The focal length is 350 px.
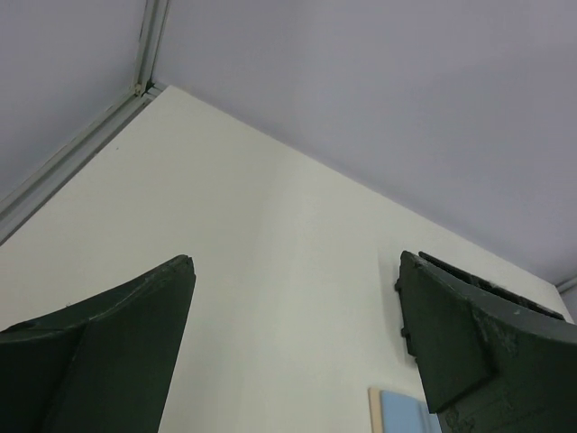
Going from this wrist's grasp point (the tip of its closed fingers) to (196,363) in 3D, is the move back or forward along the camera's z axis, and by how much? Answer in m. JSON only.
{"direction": "forward", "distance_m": 0.243}

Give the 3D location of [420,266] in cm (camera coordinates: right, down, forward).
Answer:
(4.5, 1.7, 12.4)

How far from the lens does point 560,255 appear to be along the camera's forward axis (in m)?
0.92

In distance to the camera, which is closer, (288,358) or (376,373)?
(288,358)

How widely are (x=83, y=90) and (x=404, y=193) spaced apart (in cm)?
68.7

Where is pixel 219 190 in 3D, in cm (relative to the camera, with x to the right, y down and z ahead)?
(-12.4, -4.4, 59.2)

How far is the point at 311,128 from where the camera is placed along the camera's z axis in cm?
77.3

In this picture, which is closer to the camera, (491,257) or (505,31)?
(505,31)

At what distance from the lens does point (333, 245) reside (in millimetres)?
634

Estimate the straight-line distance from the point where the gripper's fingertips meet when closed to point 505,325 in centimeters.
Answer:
8.7

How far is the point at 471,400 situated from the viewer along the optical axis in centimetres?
8.6

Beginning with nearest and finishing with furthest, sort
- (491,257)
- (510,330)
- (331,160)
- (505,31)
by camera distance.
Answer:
1. (510,330)
2. (505,31)
3. (331,160)
4. (491,257)

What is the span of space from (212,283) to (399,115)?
0.51 meters

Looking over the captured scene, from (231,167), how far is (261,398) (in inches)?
15.51

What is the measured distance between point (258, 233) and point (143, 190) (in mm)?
184

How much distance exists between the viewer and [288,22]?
0.64m

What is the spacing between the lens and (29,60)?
1.286 ft

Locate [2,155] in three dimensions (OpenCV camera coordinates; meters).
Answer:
(-0.349, -0.074, 0.418)

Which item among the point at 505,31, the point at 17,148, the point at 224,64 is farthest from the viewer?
the point at 224,64

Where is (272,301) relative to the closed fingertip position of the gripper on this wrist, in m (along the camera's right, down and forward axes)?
(-0.030, 0.100, 0.346)

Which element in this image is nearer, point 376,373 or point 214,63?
point 376,373

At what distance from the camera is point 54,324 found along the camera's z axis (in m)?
0.08

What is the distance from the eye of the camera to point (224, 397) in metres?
0.38

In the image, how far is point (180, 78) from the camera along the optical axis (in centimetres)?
73.6

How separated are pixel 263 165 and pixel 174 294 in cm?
58.6

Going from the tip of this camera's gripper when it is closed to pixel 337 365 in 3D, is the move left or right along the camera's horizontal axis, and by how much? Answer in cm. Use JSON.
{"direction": "right", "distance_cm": 5.9}

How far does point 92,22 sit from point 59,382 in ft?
1.84
